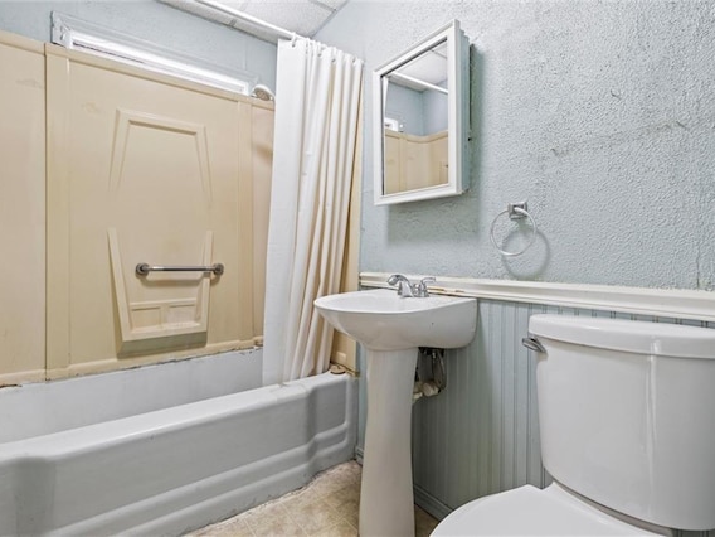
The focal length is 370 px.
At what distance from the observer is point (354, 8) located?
1828mm

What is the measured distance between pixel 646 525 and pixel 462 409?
57cm

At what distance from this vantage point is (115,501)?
1.12m

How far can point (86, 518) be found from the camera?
1083mm

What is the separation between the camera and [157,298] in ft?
5.96

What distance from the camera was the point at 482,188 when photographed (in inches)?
49.2

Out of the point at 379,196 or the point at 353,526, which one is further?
the point at 379,196

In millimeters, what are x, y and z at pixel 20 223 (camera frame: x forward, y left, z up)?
(1511, 1359, 180)

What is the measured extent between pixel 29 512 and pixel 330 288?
47.3 inches

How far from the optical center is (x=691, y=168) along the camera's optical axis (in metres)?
0.83

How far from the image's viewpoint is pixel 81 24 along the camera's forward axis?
180 cm

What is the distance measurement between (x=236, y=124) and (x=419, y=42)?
1102 millimetres

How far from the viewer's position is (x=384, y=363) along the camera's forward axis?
1205mm

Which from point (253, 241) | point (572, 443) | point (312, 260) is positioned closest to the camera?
point (572, 443)

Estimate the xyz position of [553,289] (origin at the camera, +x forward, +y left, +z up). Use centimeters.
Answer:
(105, -55, -6)

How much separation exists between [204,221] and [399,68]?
3.93ft

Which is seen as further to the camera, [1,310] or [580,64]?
[1,310]

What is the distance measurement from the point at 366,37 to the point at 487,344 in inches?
58.4

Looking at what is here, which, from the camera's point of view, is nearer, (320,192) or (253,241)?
(320,192)

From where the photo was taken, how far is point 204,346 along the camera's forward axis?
6.37 ft

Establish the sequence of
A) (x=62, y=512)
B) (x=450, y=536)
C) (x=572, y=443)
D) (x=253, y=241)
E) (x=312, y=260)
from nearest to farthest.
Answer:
1. (x=450, y=536)
2. (x=572, y=443)
3. (x=62, y=512)
4. (x=312, y=260)
5. (x=253, y=241)

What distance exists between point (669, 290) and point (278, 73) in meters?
1.64

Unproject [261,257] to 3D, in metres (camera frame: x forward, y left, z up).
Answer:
(2.13, 0.55, 0.06)
